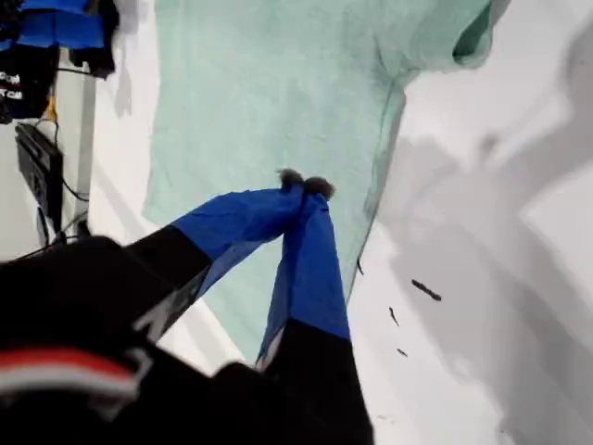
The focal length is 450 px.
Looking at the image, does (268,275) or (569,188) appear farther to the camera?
(268,275)

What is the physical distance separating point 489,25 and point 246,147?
18.1 cm

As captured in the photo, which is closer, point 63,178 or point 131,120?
point 131,120

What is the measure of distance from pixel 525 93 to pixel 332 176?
110 mm

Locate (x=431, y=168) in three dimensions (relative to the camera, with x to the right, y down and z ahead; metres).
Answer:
(0.067, -0.026, 0.220)

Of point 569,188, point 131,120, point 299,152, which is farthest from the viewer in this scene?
point 131,120

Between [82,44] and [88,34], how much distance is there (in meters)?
0.013

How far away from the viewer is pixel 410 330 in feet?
0.778

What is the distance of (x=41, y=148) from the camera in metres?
0.725

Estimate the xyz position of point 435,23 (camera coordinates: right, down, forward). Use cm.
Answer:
(6.2, -8.7, 20.0)

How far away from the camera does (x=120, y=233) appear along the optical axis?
1.785ft

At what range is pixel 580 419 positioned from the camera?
185 millimetres

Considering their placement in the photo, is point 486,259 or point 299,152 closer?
point 486,259

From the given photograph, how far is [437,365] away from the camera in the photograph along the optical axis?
228 mm

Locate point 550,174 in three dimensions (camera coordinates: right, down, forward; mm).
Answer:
(103, -19, 184)

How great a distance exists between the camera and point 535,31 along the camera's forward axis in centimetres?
18.3

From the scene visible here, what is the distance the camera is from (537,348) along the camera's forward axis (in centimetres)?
19.4

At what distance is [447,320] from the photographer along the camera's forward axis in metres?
0.222

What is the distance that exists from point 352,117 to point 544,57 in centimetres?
9.7

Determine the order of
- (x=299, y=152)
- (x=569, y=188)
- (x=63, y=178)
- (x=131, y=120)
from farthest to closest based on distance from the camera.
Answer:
(x=63, y=178) → (x=131, y=120) → (x=299, y=152) → (x=569, y=188)

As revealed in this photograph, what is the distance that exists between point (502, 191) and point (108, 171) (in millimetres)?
484

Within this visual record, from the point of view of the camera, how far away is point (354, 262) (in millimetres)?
259

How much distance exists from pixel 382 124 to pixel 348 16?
0.063 meters
